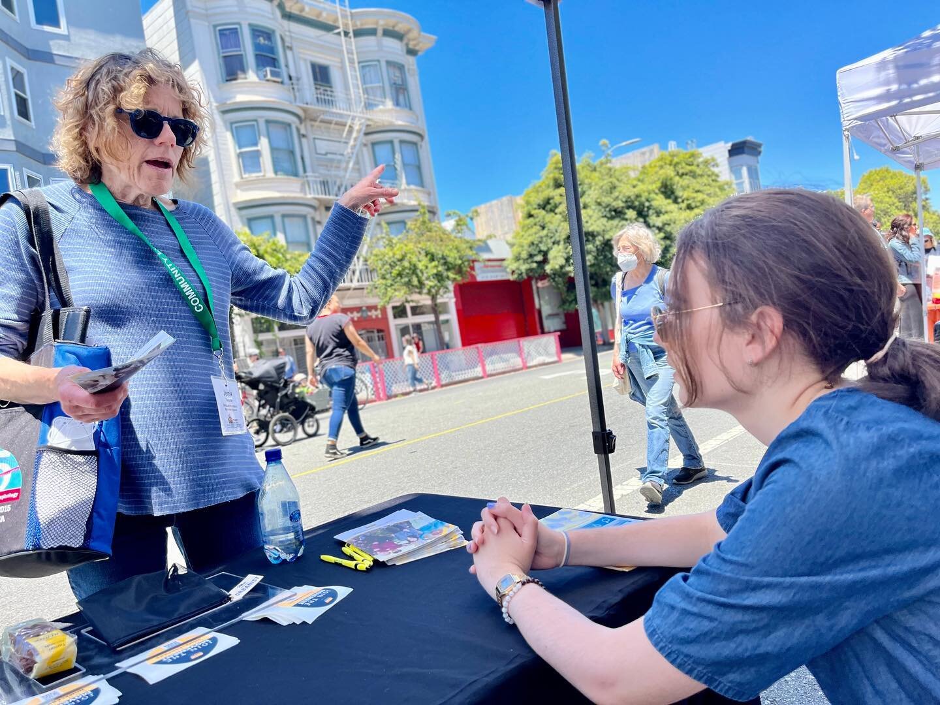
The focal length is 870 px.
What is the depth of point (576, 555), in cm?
121.5
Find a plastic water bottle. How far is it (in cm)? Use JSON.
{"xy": [279, 512], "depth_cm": 137.5}
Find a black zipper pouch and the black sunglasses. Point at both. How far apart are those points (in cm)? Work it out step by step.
Black zipper pouch: pixel (149, 604), depth ≈ 118.9 cm
Black sunglasses: pixel (156, 125), depth ≈ 142.1 cm
Difference across the image ≈ 71.9 cm
Depth difference = 142.1 - 118.9 = 23.2 cm
Total distance = √(difference across the image² + depth difference²) = √(71.9² + 23.2²) = 75.6 cm
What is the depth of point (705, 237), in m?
1.05
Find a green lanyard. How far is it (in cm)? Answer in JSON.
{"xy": [168, 262], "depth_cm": 143.5}
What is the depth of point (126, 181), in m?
1.43
